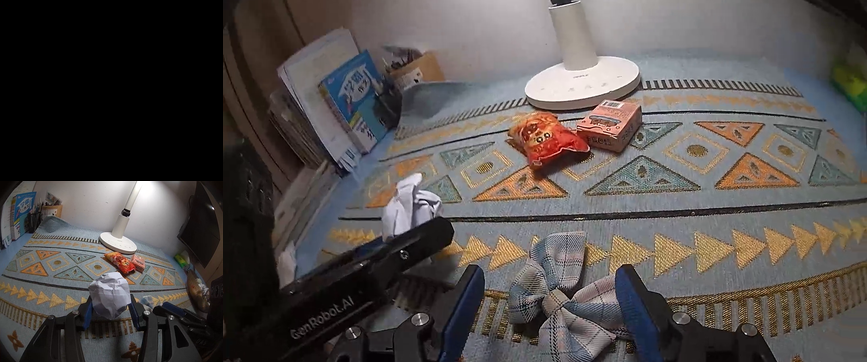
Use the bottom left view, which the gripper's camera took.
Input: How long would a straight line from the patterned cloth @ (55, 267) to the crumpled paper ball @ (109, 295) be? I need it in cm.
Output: 14.5 cm or so.
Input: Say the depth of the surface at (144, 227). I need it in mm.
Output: About 381 mm.
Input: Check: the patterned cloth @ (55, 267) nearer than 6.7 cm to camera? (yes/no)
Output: no
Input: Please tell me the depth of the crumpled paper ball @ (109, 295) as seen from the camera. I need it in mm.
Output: Depth: 88 mm.
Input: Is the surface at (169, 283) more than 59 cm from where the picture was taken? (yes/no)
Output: no
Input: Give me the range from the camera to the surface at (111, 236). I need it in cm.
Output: Its depth is about 33.0 cm.
